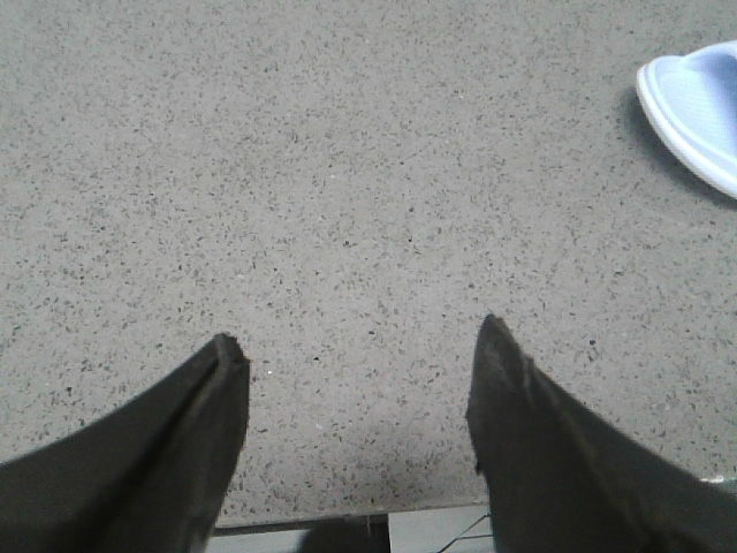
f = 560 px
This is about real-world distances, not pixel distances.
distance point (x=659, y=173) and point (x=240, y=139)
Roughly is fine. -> 24 cm.
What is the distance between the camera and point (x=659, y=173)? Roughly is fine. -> 31 cm.
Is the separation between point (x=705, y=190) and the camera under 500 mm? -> Yes.
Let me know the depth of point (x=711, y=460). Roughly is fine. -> 24 cm.
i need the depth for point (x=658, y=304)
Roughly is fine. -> 27 cm.
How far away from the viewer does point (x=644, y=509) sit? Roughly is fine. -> 6 cm.
